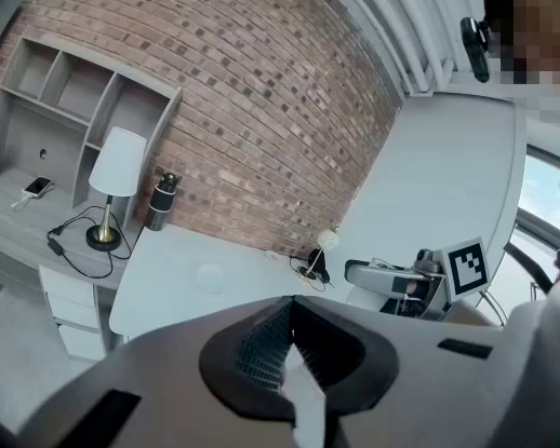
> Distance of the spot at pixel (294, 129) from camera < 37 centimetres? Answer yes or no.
no
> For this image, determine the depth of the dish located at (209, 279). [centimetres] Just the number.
58.7
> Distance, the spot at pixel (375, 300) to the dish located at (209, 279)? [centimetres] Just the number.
57.0
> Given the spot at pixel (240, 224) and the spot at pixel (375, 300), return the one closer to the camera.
spot at pixel (375, 300)
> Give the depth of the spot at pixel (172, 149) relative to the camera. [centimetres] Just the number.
62.8
